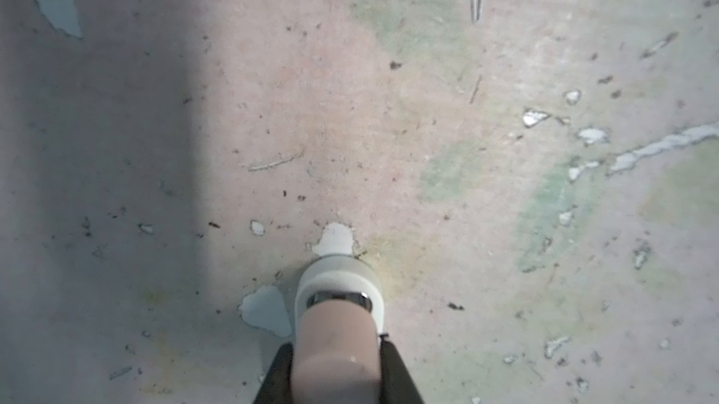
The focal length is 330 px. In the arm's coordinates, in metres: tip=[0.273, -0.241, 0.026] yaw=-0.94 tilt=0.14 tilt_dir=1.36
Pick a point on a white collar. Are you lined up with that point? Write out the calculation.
White collar: pixel (338, 271)
Where the gripper would land: (336, 303)
Gap right in the picture ≈ 0.002 m
Gap up in the picture ≈ 0.017 m
Picture right, in the arm's axes = (cos(yaw), sin(yaw)) = (cos(-0.94), sin(-0.94)) = (0.590, -0.808)
Picture up, in the arm's axes = (-sin(yaw), cos(yaw)) = (0.808, 0.590)
Move = gap right * picture right + gap up * picture up = 0.002 * (0.590, -0.808) + 0.017 * (0.808, 0.590) = (0.015, 0.008) m
New position = tip + move = (0.273, -0.241) + (0.015, 0.008) = (0.288, -0.233) m
Distance to move = sqrt(0.015^2 + 0.008^2) = 0.017 m
Lined up (within 0.02 m)? 0.017 < 0.02, so yes
